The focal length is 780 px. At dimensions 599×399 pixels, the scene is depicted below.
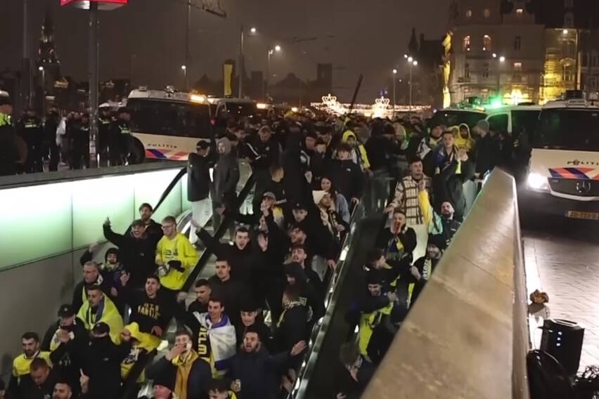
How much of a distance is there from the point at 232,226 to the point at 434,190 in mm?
3103

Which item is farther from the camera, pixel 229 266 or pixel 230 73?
pixel 230 73

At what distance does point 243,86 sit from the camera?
5959 cm

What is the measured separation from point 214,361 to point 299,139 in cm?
613

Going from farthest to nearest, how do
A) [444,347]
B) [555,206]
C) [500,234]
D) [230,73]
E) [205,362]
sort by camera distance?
[230,73] → [555,206] → [205,362] → [500,234] → [444,347]

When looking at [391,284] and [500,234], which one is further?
[391,284]

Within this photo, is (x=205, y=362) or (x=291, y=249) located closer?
(x=205, y=362)

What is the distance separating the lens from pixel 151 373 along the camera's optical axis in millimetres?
7749

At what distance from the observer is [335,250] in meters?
10.4

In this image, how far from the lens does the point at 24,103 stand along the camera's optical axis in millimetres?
27779

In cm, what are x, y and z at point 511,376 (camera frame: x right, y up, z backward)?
(87, -73, -326)

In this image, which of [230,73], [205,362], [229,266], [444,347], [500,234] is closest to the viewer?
[444,347]

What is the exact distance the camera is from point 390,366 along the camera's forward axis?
2.95 meters

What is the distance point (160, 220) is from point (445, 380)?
11.5 meters

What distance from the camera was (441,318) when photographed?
138 inches

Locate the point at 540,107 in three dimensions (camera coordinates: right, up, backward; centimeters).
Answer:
(577, 219, -1913)

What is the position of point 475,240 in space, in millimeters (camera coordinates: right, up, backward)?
(1205, -283, -5429)

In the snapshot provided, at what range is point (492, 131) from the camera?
17.7 meters

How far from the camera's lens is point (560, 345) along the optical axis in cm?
756

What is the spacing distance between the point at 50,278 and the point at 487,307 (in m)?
7.99

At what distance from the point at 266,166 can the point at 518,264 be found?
5919 mm

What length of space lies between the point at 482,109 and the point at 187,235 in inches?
507

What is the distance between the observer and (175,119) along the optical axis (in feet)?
67.8
